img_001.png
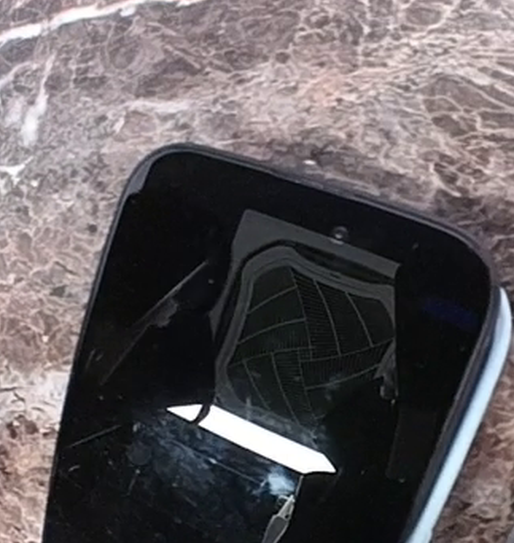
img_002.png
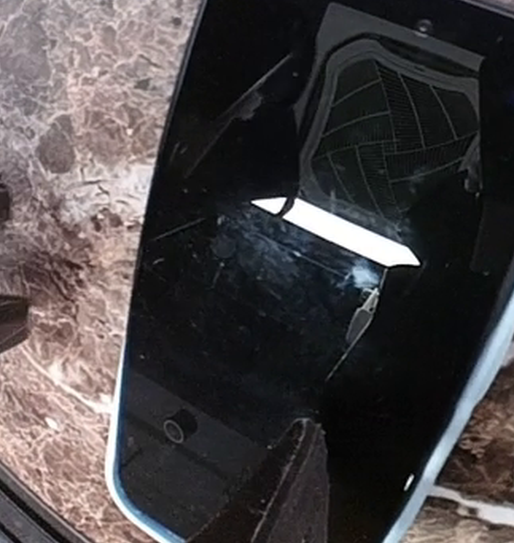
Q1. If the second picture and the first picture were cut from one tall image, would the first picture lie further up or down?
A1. up

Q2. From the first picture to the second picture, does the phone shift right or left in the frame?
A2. right

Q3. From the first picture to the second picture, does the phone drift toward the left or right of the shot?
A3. right

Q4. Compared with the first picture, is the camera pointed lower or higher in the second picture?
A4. lower

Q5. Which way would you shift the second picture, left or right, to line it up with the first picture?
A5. left

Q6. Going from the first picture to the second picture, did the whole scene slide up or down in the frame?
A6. up

